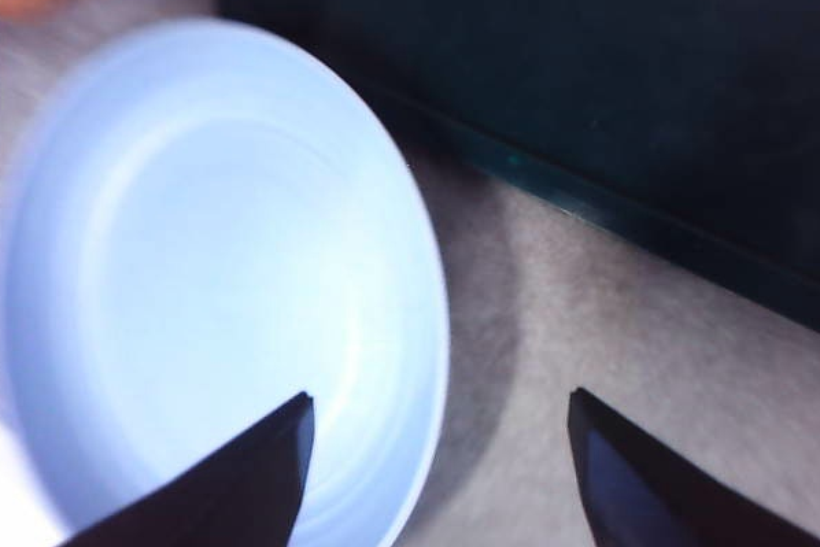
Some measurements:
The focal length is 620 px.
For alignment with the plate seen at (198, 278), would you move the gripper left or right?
The answer is left.
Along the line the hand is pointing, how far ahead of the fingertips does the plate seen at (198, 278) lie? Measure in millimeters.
113 millimeters along the approach axis.
